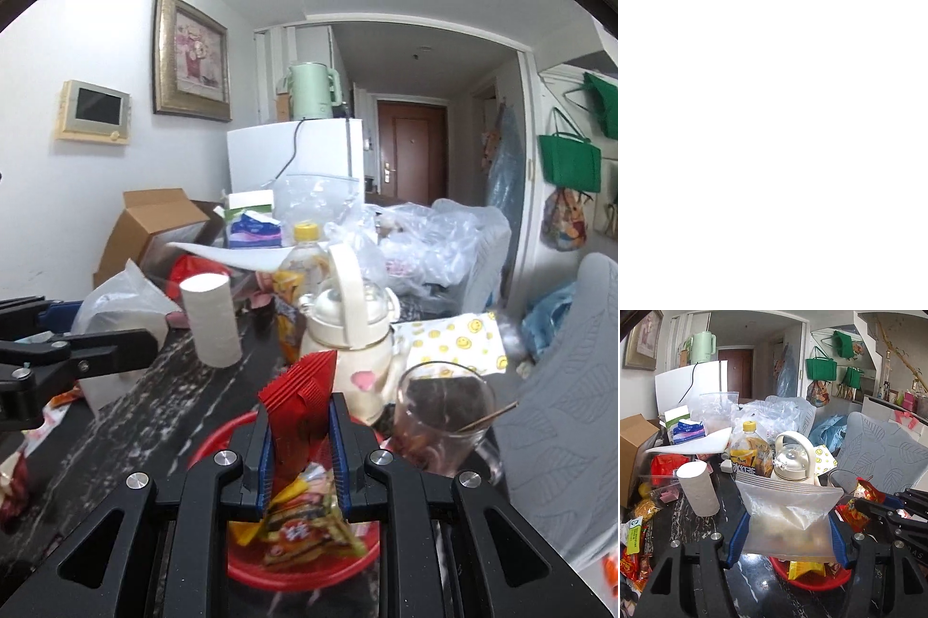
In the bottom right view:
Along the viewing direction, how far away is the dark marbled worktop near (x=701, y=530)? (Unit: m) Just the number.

0.293

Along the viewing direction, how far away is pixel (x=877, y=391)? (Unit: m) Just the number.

1.300

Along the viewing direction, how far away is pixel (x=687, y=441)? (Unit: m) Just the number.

0.483

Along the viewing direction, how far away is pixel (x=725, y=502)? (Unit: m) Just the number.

0.375

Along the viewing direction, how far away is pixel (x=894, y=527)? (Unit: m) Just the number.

0.090

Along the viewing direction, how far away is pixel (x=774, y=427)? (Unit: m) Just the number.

0.657

